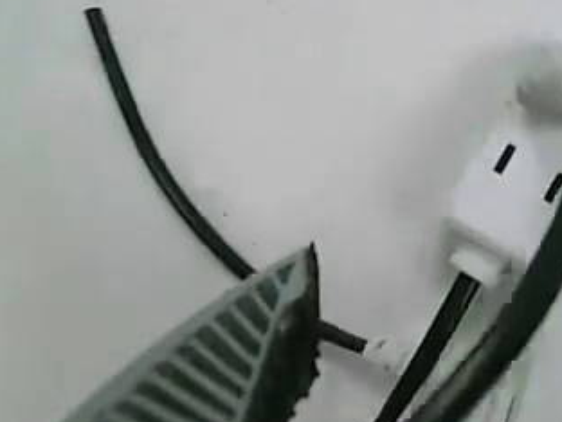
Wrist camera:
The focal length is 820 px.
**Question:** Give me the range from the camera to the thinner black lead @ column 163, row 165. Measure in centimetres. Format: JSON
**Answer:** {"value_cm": 21.6}

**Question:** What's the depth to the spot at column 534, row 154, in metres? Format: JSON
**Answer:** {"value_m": 0.174}

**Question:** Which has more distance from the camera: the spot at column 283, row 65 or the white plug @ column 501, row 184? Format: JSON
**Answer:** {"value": "spot at column 283, row 65"}

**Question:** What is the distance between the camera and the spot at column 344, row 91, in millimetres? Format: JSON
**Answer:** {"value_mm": 200}

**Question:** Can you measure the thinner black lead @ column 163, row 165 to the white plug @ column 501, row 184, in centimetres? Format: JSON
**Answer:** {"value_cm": 8.8}

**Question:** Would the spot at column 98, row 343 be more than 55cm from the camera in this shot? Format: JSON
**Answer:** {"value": false}

